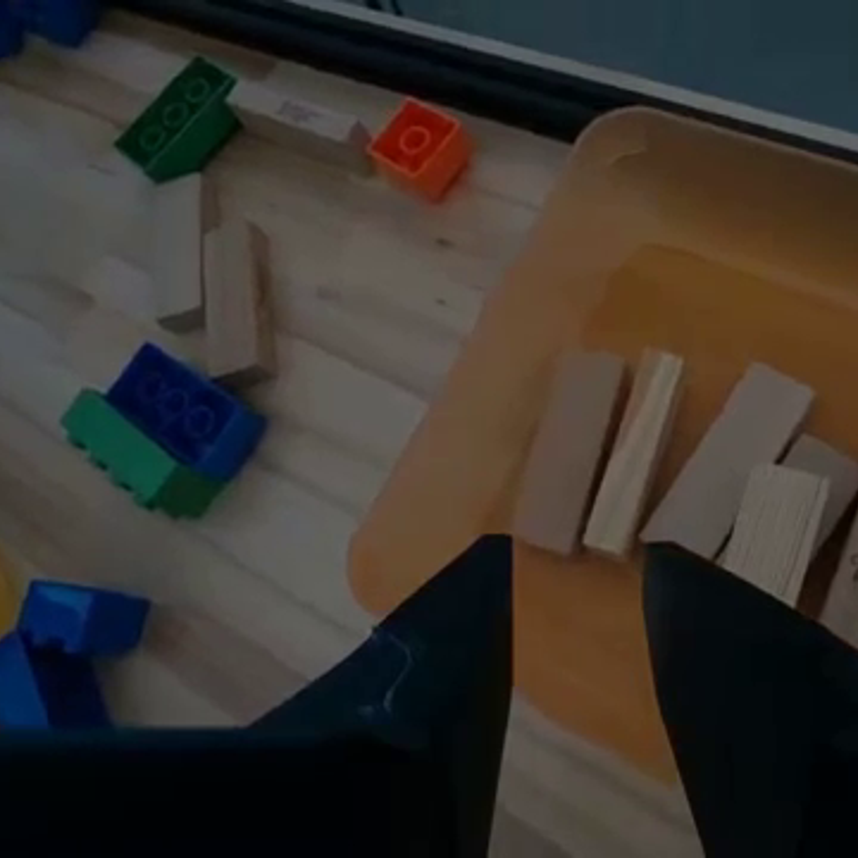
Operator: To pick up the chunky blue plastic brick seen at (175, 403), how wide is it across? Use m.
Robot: approximately 0.033m
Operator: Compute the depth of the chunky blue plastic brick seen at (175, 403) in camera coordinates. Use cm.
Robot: approximately 32.0cm
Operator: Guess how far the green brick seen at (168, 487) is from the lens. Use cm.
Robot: approximately 30.3cm
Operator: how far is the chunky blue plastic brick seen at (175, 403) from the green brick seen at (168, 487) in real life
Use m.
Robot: approximately 0.038m
